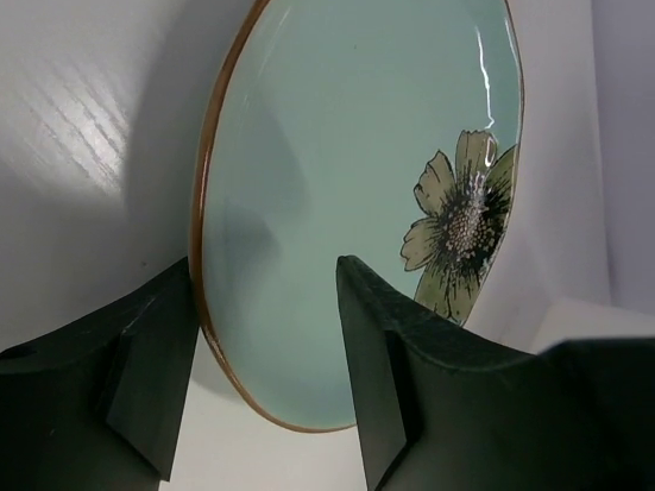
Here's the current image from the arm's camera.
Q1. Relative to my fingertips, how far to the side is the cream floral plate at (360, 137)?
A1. 1.4in to the right or so.

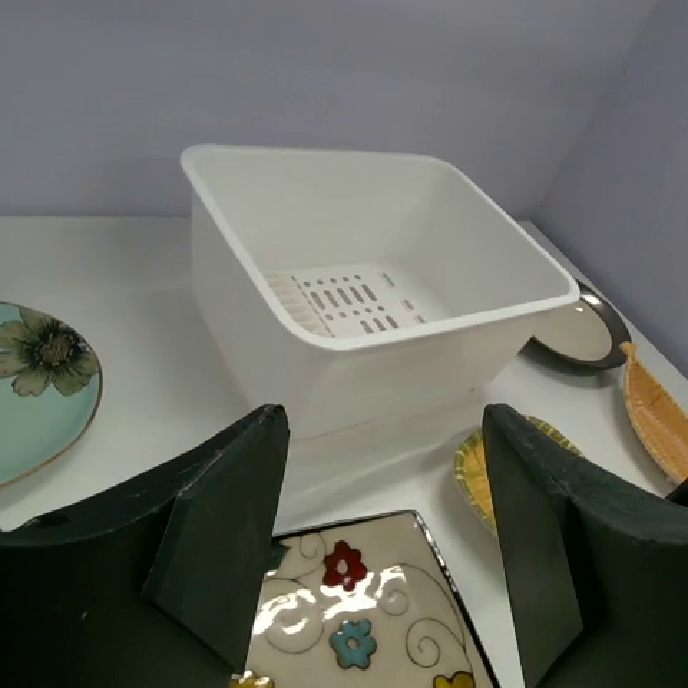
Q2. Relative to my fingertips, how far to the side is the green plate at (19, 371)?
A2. 12.4in to the left or so.

